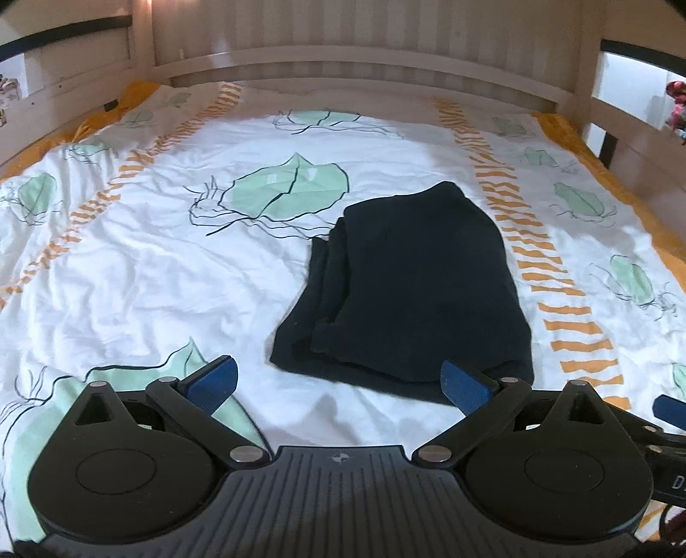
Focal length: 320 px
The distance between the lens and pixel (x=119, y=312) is 31 cm.
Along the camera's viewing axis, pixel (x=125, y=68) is 85 cm out.
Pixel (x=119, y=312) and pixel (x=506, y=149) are 95 cm apart.
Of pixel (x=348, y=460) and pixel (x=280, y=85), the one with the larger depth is pixel (x=280, y=85).
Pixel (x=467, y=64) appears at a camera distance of 93 cm.
